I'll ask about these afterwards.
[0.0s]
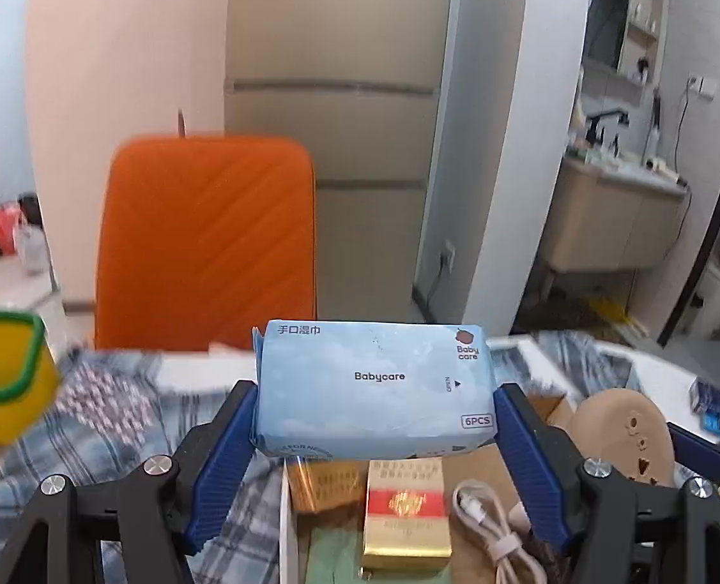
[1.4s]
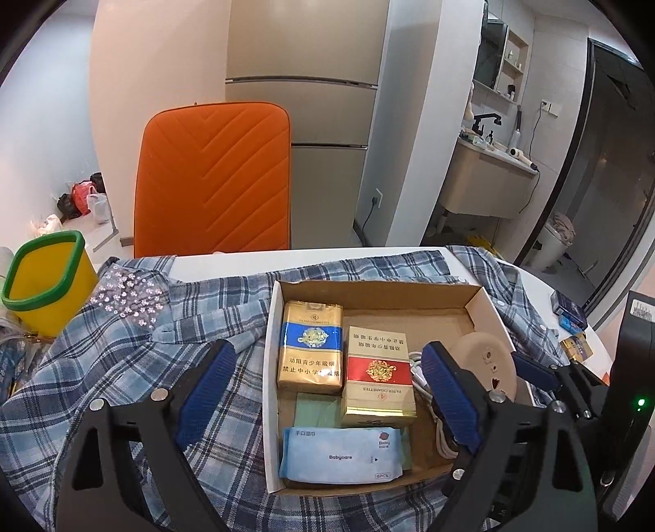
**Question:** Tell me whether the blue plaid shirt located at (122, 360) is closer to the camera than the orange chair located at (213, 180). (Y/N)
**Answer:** Y

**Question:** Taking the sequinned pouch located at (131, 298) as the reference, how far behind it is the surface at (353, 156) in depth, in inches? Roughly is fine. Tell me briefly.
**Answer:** Around 26 in deeper.

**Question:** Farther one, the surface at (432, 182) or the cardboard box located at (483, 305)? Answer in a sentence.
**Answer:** The surface at (432, 182) is deeper.

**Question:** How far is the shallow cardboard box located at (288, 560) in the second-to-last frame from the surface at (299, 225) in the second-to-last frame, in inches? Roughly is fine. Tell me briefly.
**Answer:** roughly 16 in

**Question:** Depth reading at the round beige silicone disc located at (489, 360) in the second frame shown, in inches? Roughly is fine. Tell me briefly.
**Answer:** 6 in or so.

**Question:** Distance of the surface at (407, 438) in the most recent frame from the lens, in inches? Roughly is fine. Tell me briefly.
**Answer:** 7 in.

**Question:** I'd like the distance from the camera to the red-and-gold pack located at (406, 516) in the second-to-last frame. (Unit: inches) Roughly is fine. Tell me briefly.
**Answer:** About 9 in.

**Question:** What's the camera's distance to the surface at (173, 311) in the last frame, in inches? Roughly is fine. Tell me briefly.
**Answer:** 9 in from the camera.

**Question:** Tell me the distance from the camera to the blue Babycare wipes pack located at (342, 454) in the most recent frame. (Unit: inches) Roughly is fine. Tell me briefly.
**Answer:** Depth: 5 in.

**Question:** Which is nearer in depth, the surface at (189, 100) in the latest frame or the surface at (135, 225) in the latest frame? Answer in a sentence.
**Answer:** That's the surface at (135, 225) in the latest frame.

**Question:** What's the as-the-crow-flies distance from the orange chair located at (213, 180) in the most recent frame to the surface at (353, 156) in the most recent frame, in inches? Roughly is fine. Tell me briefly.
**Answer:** Best guess: 24 in.

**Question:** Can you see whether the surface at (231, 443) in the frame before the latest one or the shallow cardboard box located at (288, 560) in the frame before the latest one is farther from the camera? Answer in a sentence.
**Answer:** The shallow cardboard box located at (288, 560) in the frame before the latest one is further away.

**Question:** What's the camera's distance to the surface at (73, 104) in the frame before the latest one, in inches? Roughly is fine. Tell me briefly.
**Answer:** Roughly 41 in from the viewpoint.

